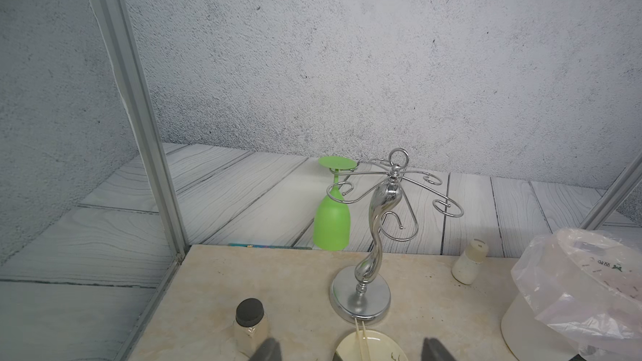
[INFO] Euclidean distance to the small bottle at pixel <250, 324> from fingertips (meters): 0.352
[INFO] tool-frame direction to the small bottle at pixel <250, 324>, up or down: down
